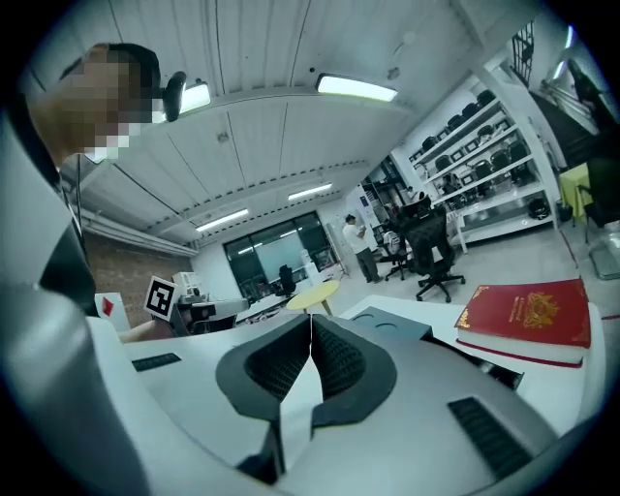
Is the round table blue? No, the round table is yellow.
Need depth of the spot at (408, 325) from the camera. Approximately 0.28 metres.
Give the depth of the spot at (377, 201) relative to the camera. Roughly 5.48 metres.
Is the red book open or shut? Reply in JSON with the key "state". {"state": "shut"}
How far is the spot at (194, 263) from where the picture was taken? Close to 3.68 metres.
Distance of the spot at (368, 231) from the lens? It's roughly 4.98 metres from the lens.
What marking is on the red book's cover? The red book's cover has a gold emblem with gold lettering.
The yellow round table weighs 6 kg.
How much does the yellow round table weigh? The yellow round table weighs 6 kg.
